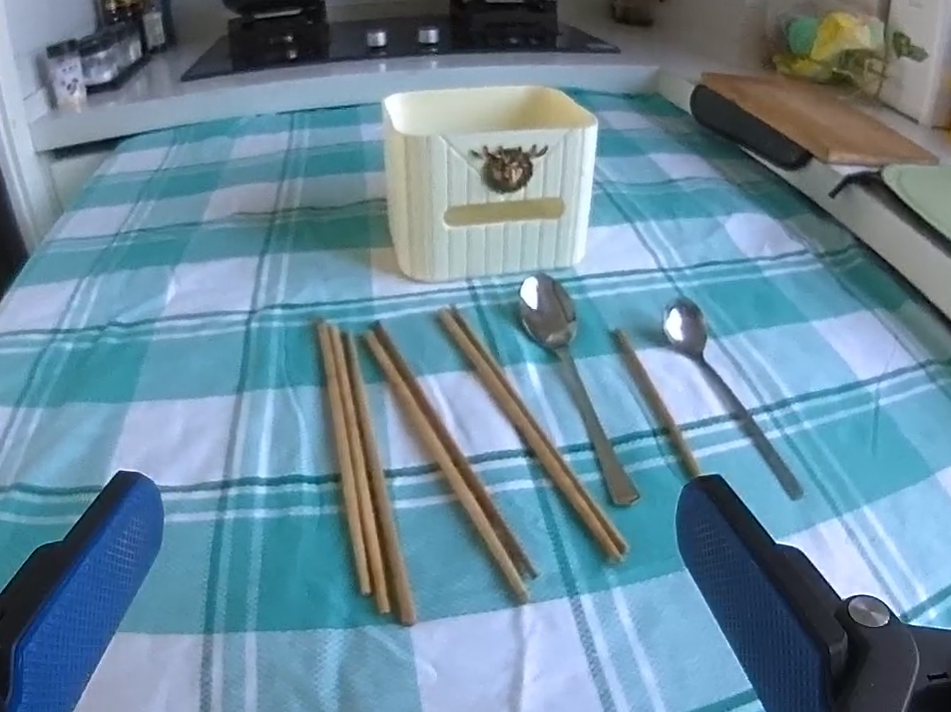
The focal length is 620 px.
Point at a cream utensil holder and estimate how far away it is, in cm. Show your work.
Location: (490, 172)
Edge pixels: (387, 189), (593, 176)
Size in the image = sqrt((593 - 387)^2 + (189 - 176)^2) = 206 px
Real size: about 16.3 cm
Depth = focal length * real size / size in the image = 620 * 16.3 / 206 = 49.1 cm
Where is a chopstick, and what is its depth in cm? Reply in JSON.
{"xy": [484, 365], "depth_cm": 40.7}
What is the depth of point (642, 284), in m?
0.489
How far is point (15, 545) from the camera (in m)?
0.284
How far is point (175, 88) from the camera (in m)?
0.888
